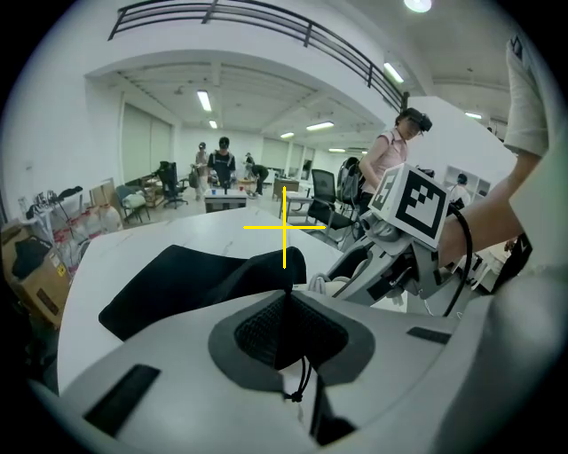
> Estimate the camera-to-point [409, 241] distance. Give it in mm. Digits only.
102
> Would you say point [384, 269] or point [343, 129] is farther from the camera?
point [343, 129]
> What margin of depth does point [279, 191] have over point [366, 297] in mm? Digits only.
4281
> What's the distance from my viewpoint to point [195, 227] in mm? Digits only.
400
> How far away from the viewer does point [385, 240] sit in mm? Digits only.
134
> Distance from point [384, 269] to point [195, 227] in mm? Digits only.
493
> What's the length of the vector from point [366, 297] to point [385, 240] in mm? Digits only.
68
